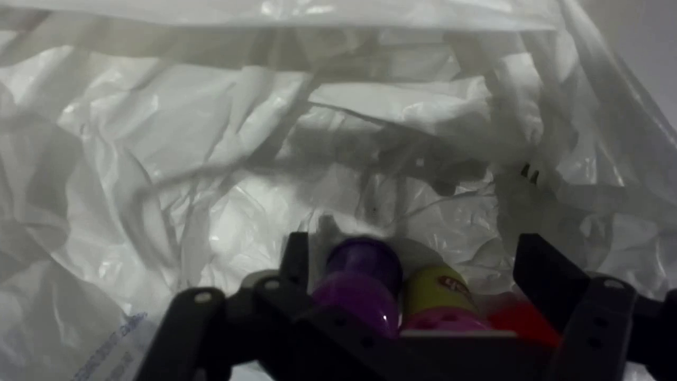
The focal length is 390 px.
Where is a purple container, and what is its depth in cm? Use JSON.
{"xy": [363, 255], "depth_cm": 21.2}
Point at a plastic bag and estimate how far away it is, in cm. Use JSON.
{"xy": [203, 133], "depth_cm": 17.4}
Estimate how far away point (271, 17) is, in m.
0.107
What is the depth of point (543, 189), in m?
0.181
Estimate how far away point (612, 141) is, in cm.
13.7
